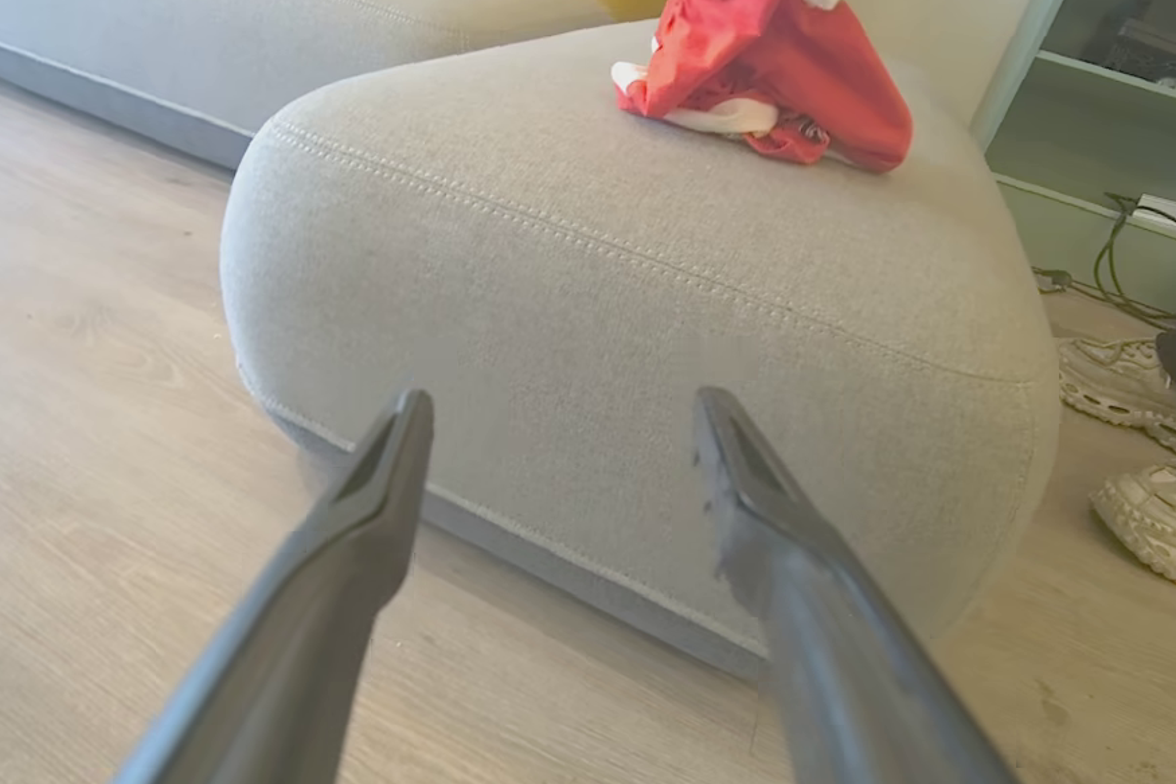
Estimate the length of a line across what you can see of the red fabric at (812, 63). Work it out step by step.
Physical span ≈ 16.5 cm
Endpoints: (661, 16), (898, 91)
Span in pixels = √((898 − 661)² + (91 − 16)²) = 249 px
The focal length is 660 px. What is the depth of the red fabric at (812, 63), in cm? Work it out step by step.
Depth = focal length × physical span / span in pixels = 660 × 16.5 / 249 = 43.7 cm
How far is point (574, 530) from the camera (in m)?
0.446
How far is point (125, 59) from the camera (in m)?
1.010
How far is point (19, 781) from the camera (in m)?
0.382
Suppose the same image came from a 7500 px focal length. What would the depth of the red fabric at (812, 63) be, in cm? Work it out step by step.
Depth = focal length × physical span / span in pixels = 7500 × 16.5 / 249 = 497.0 cm
